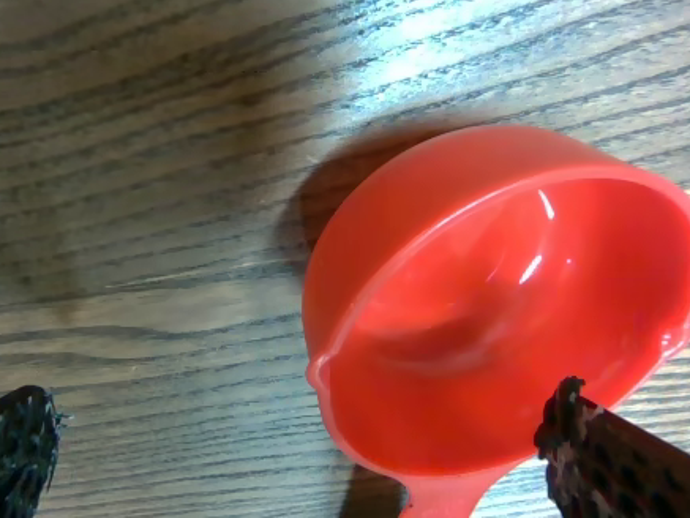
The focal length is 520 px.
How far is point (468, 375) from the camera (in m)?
0.11
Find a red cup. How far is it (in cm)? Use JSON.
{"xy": [510, 313], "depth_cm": 10.9}
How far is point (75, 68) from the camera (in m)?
0.09
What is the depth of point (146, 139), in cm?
9.6
